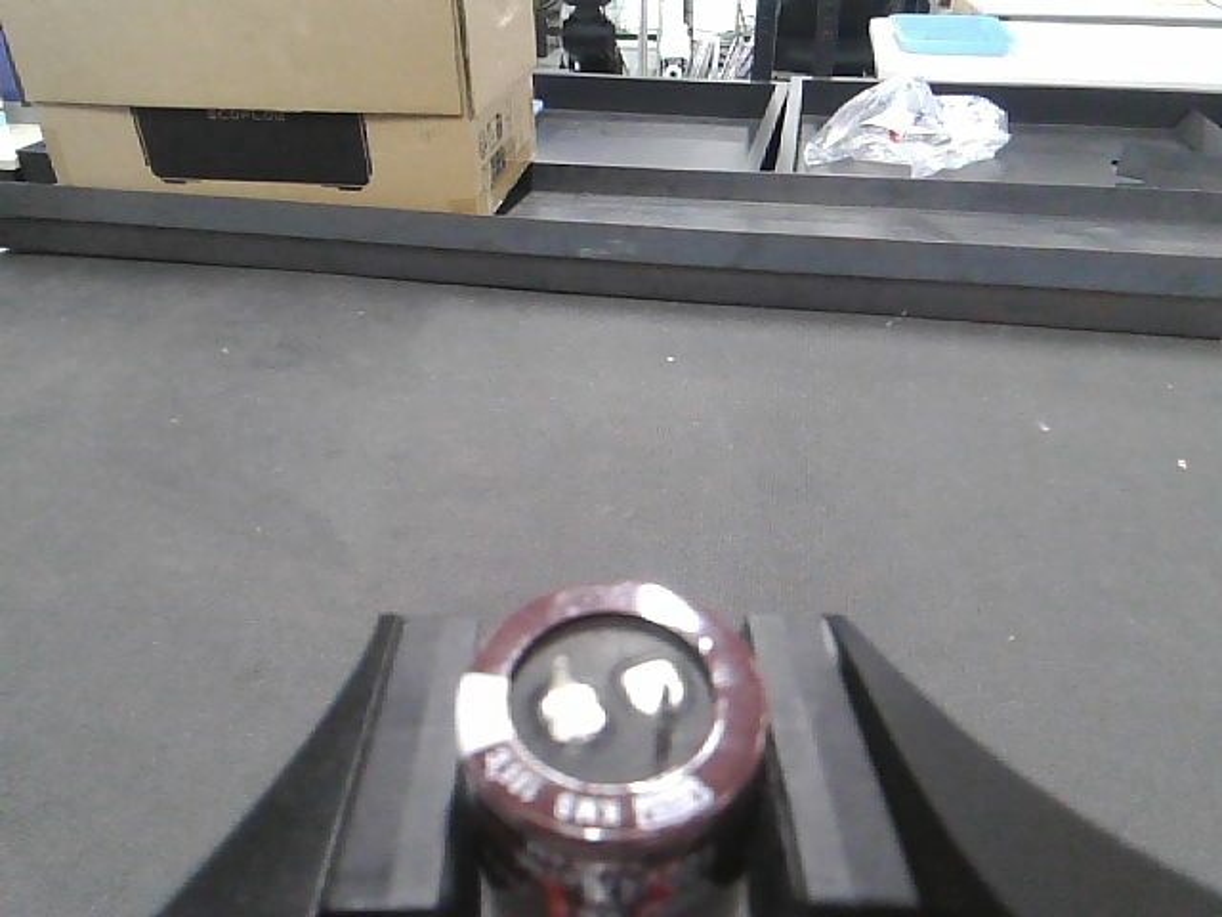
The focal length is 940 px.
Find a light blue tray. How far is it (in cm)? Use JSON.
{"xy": [949, 35], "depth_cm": 212.4}
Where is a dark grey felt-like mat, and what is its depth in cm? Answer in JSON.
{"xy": [611, 440], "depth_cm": 73.9}
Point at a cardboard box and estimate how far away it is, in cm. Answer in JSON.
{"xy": [270, 86], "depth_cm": 87.4}
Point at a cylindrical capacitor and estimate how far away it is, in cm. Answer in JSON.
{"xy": [611, 734], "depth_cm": 9.0}
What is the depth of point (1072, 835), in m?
0.074
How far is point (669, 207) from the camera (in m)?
1.144
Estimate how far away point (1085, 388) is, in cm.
79.5
